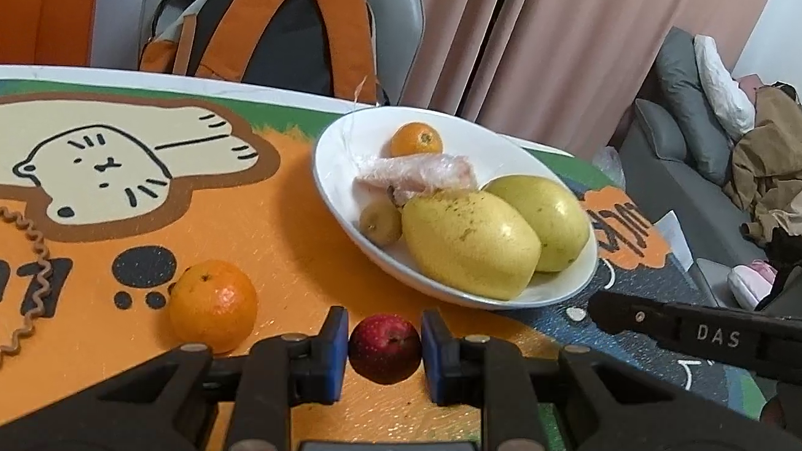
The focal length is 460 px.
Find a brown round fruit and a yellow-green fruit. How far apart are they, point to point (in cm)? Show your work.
Brown round fruit: at (379, 222), depth ~ 26.7 cm
Yellow-green fruit: at (468, 241), depth ~ 23.1 cm
Offset across the image ~ 4.7 cm
Depth offset = 26.7 - 23.1 = 3.6 cm
Total distance = sqrt(offset across the image**2 + depth offset**2) = sqrt(4.7**2 + 3.6**2) = 5.9 cm
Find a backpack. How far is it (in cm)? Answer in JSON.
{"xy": [274, 28], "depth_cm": 60.5}
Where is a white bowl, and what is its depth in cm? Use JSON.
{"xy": [359, 133], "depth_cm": 33.1}
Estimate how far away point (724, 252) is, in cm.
128.3
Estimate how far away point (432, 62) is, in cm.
153.8
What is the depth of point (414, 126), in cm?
34.2
